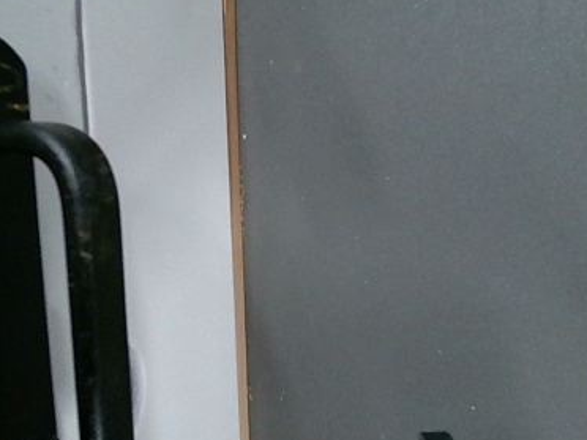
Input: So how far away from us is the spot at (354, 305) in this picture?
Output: About 28.1 centimeters
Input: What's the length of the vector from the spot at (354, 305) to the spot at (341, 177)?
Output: About 5.9 centimeters
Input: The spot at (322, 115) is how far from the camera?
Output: About 27.5 centimeters
